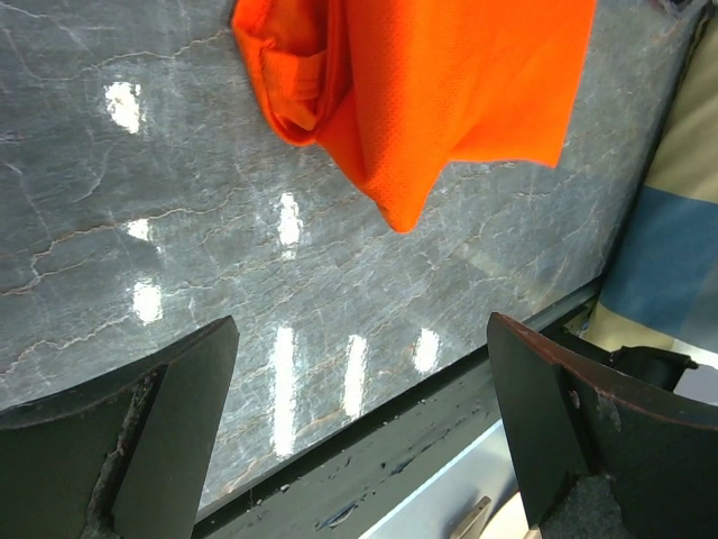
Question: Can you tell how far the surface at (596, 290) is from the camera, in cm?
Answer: roughly 60.7 cm

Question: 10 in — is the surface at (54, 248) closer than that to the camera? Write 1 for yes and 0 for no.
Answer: 1

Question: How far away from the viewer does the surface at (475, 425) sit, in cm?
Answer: roughly 45.7 cm

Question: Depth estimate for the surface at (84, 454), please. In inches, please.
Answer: roughly 2.7 in

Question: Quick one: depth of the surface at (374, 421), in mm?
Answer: roughly 321 mm

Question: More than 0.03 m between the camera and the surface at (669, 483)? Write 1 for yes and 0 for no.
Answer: 1

